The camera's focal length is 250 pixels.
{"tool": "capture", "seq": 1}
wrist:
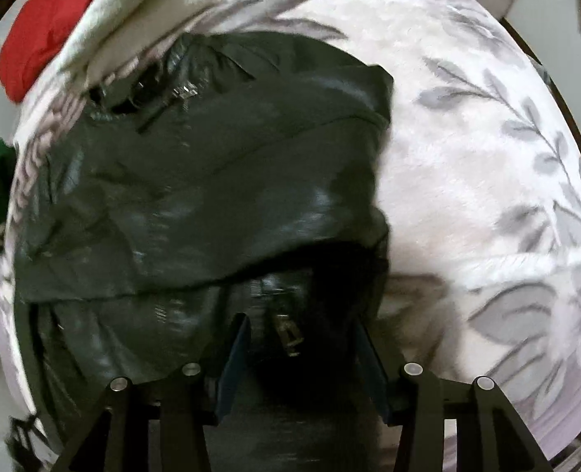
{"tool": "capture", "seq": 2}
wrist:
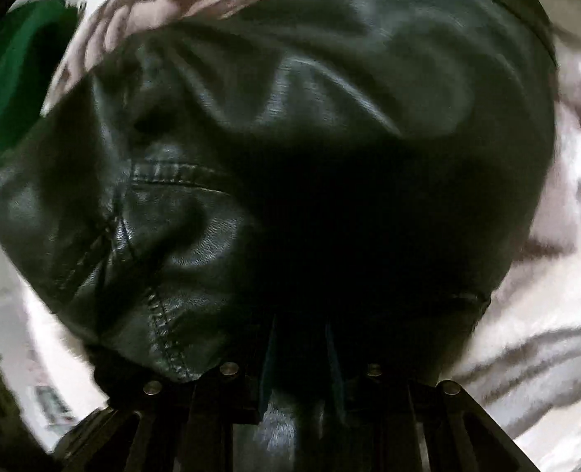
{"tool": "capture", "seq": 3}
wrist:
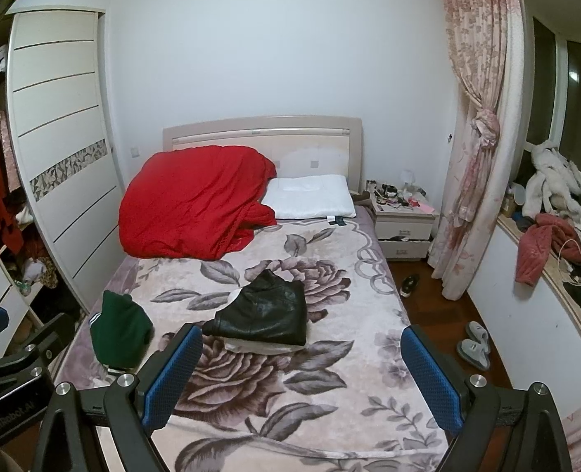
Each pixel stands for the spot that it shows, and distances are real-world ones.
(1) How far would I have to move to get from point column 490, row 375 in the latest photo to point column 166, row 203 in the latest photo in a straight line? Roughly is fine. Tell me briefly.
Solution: 189 centimeters
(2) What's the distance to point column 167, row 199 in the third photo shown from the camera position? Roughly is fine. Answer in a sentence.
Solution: It's roughly 113 centimeters from the lens.
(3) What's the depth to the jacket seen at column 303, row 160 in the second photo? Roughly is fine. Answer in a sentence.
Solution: The jacket seen at column 303, row 160 in the second photo sits about 9 centimeters away.
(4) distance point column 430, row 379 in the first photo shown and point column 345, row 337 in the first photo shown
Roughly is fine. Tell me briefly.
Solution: Around 4 centimeters.
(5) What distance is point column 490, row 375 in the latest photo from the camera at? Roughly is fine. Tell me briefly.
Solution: About 86 centimeters from the camera.
